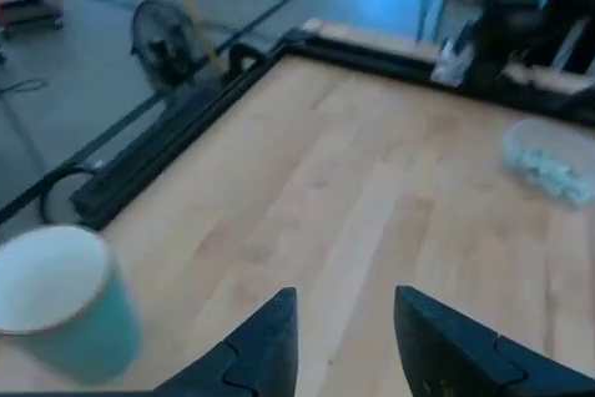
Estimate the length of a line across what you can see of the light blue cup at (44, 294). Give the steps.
Actual span ≈ 12.9 cm
Opposite edges: (21, 235), (79, 381)
Span in pixels = sqrt((79 - 21)^2 + (381 - 235)^2) = 157 px
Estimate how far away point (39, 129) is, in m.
1.97
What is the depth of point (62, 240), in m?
0.31
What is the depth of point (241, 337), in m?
0.07
